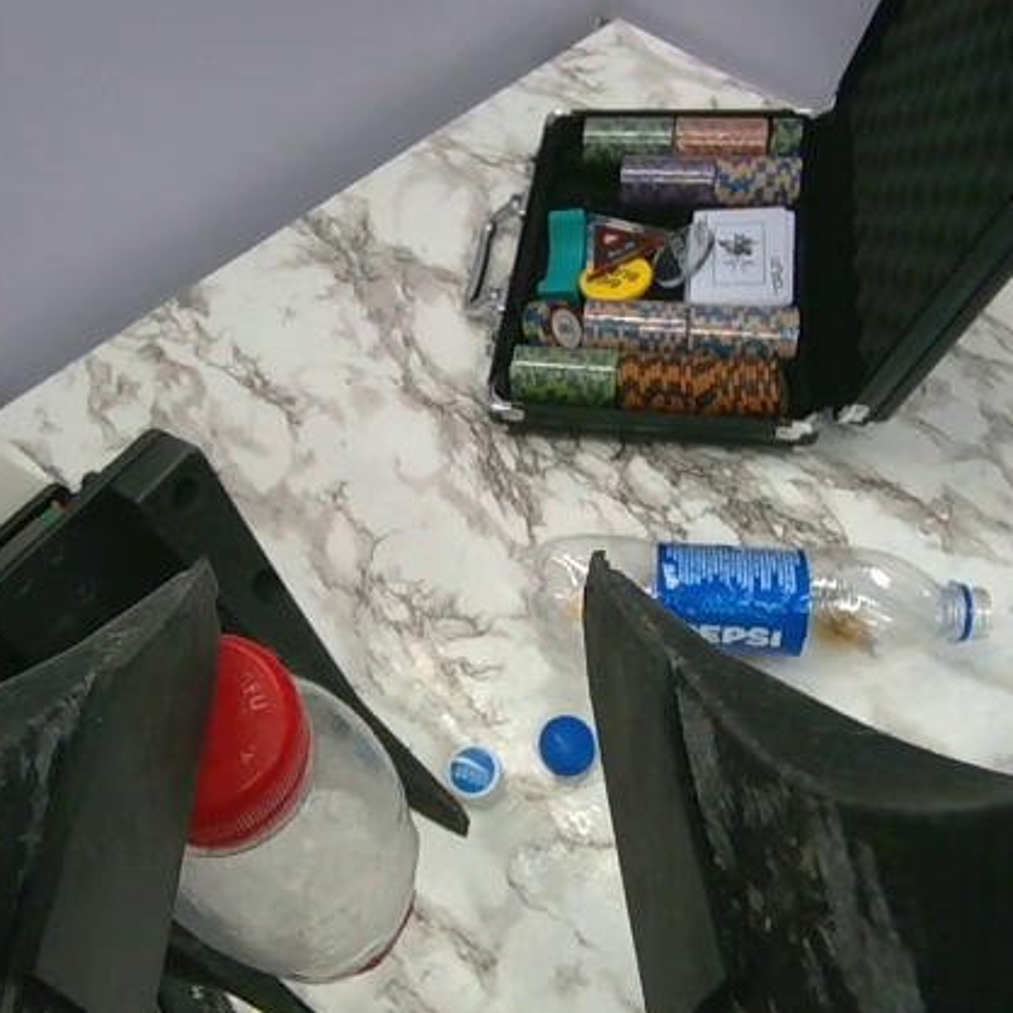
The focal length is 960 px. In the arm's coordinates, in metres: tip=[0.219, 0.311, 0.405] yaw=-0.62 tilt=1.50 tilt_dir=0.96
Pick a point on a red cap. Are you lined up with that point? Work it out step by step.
Red cap: at (255, 740)
Going straight down, the gripper lands at: (544, 973)
Gap right in the picture: about -0.024 m
Gap up in the picture: about -0.020 m, after correcting for the viewing angle (in raw pixels, the point is above the landing spot)
Picture right, in the arm's axes = (cos(yaw), sin(yaw)) = (cos(-0.62), sin(-0.62)) = (0.814, -0.581)
Picture up, in the arm's axes = (-sin(yaw), cos(yaw)) = (0.581, 0.814)
Move = gap right * picture right + gap up * picture up = -0.024 * (0.814, -0.581) + (-0.020) * (0.581, 0.814) = (-0.031, -0.002) m
New position = tip + move = (0.219, 0.311) + (-0.031, -0.002) = (0.188, 0.309) m
Length of the move = sqrt((-0.031)^2 + (-0.002)^2) = 0.031 m
Lined up (within 0.02 m)? 0.031 >= 0.02, so no
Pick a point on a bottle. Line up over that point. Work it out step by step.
Bottle: at (304, 844)
Going straight down, the gripper lands at: (544, 973)
Gap right in the picture: about -0.030 m
Gap up in the picture: about -0.021 m, after correcting for the viewing angle (in raw pixels, the point is above the landing spot)
Picture right, in the arm's axes = (cos(yaw), sin(yaw)) = (cos(-0.62), sin(-0.62)) = (0.814, -0.581)
Picture up, in the arm's axes = (-sin(yaw), cos(yaw)) = (0.581, 0.814)
Move = gap right * picture right + gap up * picture up = -0.030 * (0.814, -0.581) + (-0.021) * (0.581, 0.814) = (-0.037, 0.000) m
New position = tip + move = (0.219, 0.311) + (-0.037, 0.000) = (0.182, 0.311) m
Length of the move = sqrt((-0.037)^2 + 0.000^2) = 0.037 m
Lined up before moving (within 0.02 m)? 0.037 >= 0.02, so no
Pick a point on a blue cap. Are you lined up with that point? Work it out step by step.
Blue cap: at (568, 747)
Going straight down, the gripper lands at: (544, 973)
Gap right in the picture: about 0.021 m
Gap up in the picture: about 0.105 m
Picture right, in the arm's axes = (cos(yaw), sin(yaw)) = (cos(-0.62), sin(-0.62)) = (0.814, -0.581)
Picture up, in the arm's axes = (-sin(yaw), cos(yaw)) = (0.581, 0.814)
Move = gap right * picture right + gap up * picture up = 0.021 * (0.814, -0.581) + 0.105 * (0.581, 0.814) = (0.078, 0.073) m
New position = tip + move = (0.219, 0.311) + (0.078, 0.073) = (0.297, 0.384) m
Length of the move = sqrt(0.078^2 + 0.073^2) = 0.107 m
Lined up (within 0.02 m)? 0.107 >= 0.02, so no
